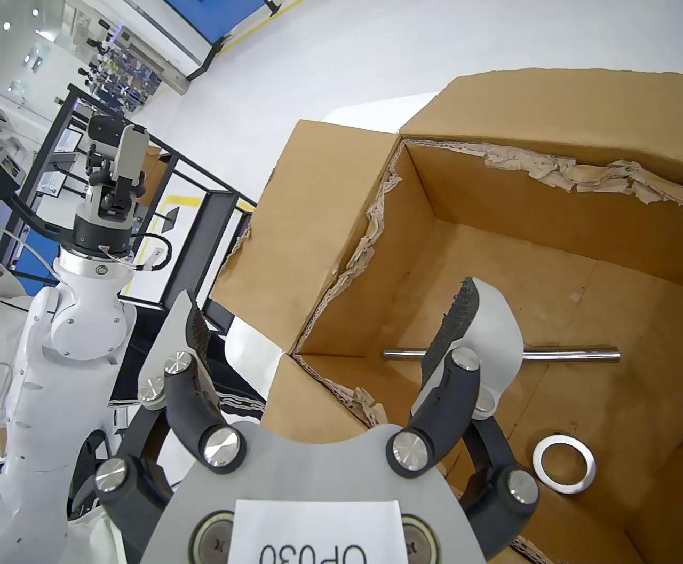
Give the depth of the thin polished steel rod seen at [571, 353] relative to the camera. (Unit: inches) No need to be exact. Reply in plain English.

Measured from the camera, the thin polished steel rod seen at [571, 353] is 9 inches away.

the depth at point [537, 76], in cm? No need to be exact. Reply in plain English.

Seen from the camera, point [537, 76] lies at a depth of 20 centimeters.

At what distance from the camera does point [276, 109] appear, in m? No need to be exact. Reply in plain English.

The distance between the lens and point [276, 109] is 2.06 meters.

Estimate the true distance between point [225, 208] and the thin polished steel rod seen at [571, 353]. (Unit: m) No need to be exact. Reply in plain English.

The thin polished steel rod seen at [571, 353] lies at a distance from point [225, 208] of about 1.48 meters.

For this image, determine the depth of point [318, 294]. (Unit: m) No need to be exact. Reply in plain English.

The range from the camera to point [318, 294] is 0.24 meters.

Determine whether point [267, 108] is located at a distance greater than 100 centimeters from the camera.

Yep.

